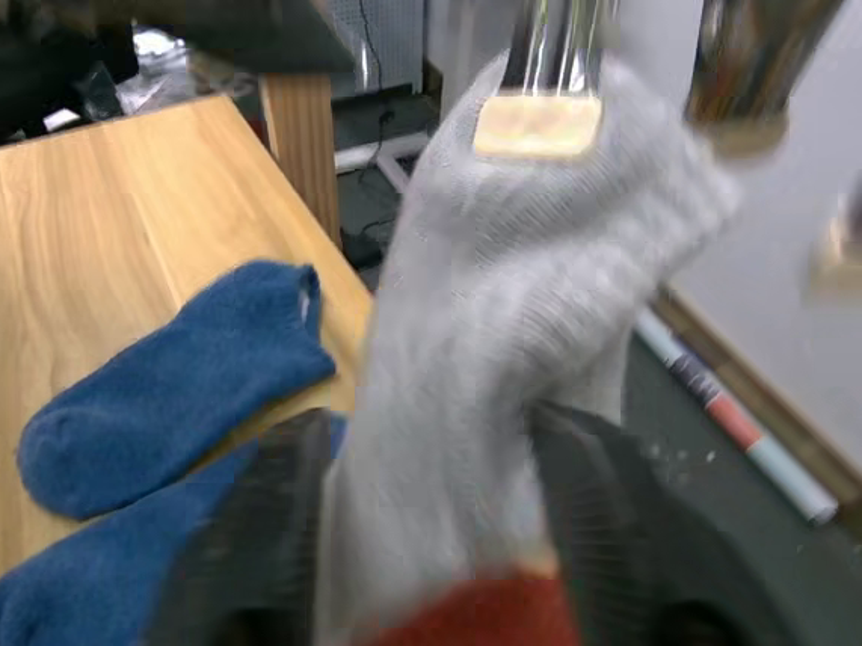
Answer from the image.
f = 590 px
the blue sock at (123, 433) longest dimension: 16.7 cm
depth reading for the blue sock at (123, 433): 26.8 cm
